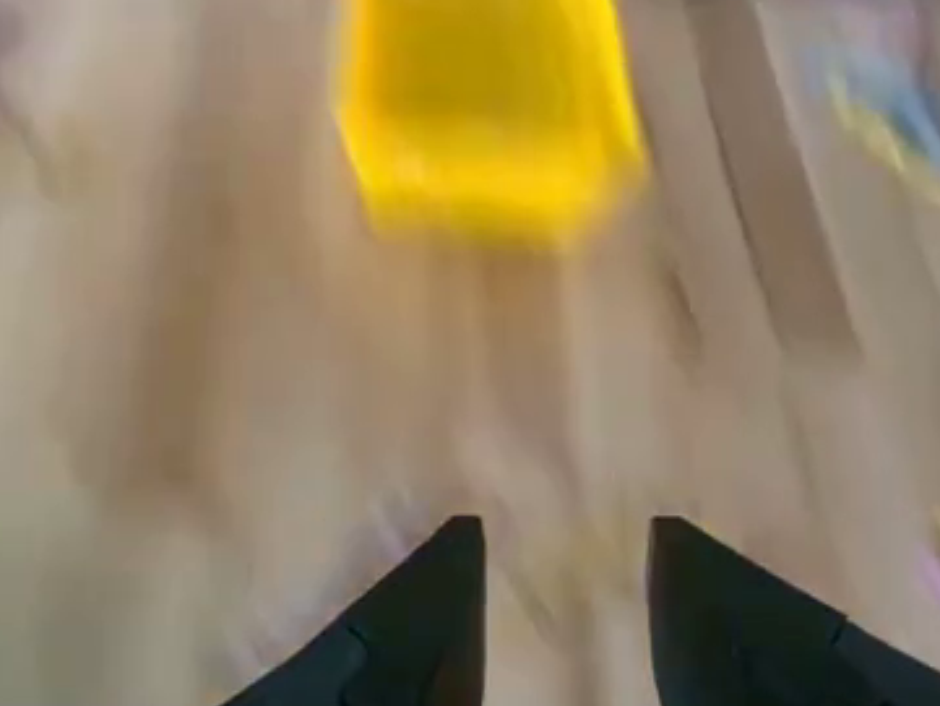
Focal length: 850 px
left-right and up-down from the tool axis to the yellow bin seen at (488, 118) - 1.6 centimetres left, then 5.1 centimetres up
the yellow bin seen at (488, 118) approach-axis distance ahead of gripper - 31.2 centimetres
